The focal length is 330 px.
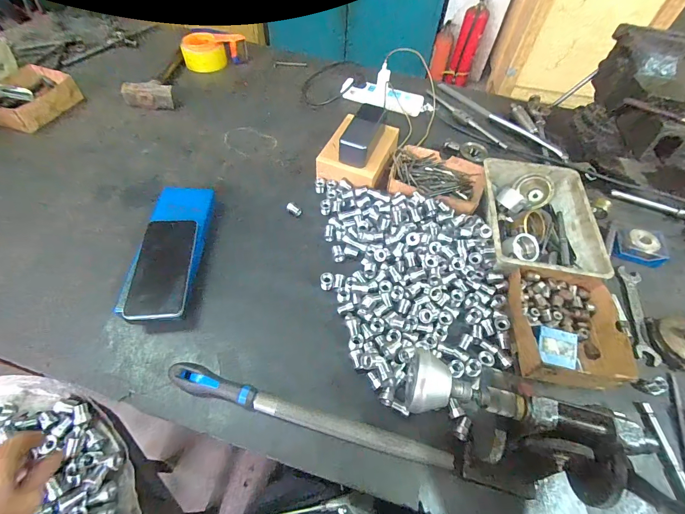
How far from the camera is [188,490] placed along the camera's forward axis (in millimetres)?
834

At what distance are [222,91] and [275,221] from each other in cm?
46.6

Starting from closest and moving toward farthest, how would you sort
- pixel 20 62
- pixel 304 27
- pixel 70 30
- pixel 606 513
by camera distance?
pixel 606 513, pixel 20 62, pixel 70 30, pixel 304 27

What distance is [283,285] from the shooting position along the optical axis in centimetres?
53.4

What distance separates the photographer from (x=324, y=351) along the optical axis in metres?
0.47

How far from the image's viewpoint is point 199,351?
0.45 metres

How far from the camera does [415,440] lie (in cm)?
40.3

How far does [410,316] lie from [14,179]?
74.4cm

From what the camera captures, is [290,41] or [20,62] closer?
[20,62]

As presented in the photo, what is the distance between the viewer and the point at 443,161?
66.5cm

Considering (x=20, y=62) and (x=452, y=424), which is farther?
(x=20, y=62)

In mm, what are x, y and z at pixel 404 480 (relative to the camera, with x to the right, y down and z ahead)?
(71, 257, 381)

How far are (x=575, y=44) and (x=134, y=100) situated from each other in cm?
194.0

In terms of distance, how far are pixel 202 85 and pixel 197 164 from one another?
0.31 metres

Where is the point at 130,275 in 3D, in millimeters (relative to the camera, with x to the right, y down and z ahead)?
(-309, 26, 482)

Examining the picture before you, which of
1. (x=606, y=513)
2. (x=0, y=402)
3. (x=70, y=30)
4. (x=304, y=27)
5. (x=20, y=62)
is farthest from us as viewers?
(x=304, y=27)

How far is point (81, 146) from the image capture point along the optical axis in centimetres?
68.5

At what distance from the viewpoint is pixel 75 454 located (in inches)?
16.06

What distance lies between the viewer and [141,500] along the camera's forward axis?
0.39 m

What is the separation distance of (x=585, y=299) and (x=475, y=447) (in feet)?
0.98

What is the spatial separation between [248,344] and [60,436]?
25.4 centimetres

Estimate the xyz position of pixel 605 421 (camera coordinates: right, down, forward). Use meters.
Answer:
(0.218, 0.136, 0.276)

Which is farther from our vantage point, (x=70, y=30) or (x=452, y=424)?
(x=70, y=30)
